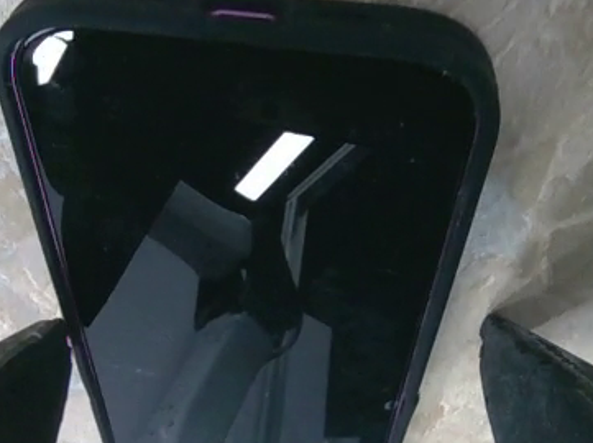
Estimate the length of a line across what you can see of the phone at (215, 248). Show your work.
Real size ≈ 7.5 cm
Edges: (39, 232), (454, 271)
Size in the image = √((454 - 39)² + (271 - 232)²) = 417 px
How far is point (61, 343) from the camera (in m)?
0.143
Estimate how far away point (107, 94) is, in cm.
10.6
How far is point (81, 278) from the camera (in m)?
0.139
